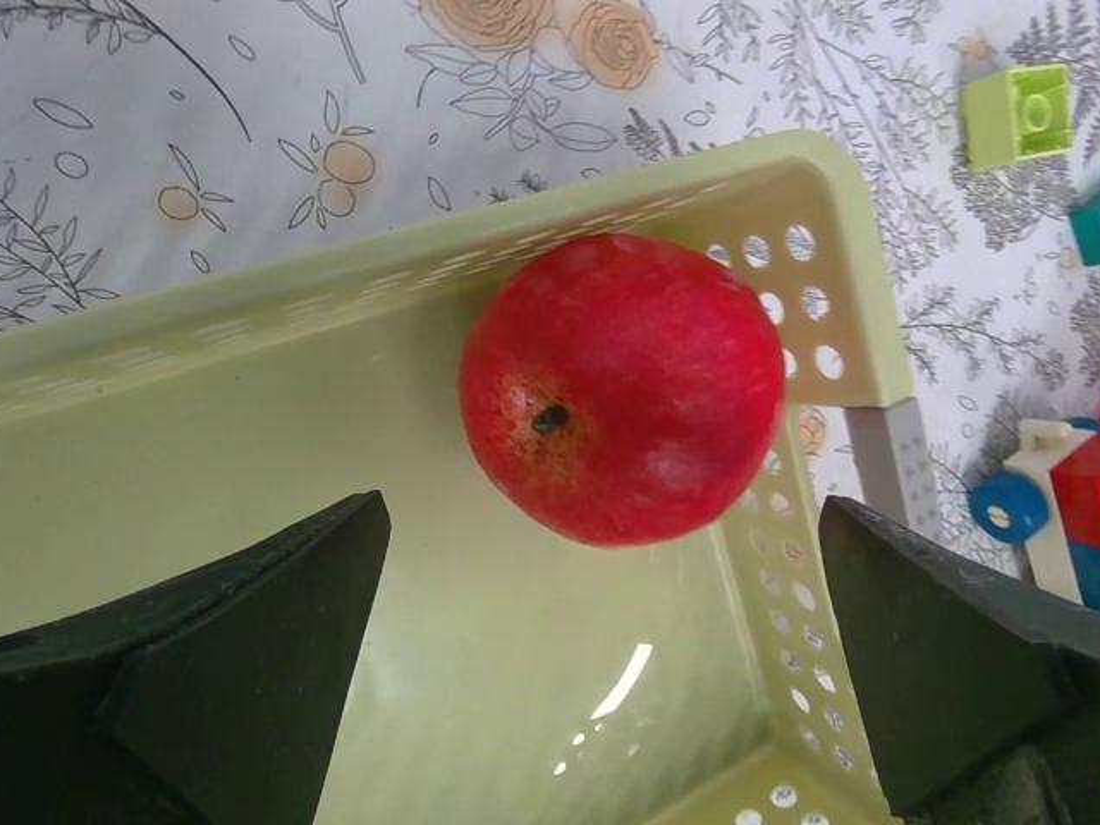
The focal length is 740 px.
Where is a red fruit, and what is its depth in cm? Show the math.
Pixel: (624, 356)
Edges: (486, 307), (757, 470)
Apparent span = √((757 − 486)² + (470 − 307)²) = 316 px
Physical span ≈ 7.0 cm
Depth = focal length × physical span / apparent span = 740 × 7.0 / 316 = 16.4 cm
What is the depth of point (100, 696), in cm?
6.7
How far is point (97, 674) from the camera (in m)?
0.07
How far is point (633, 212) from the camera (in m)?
0.16
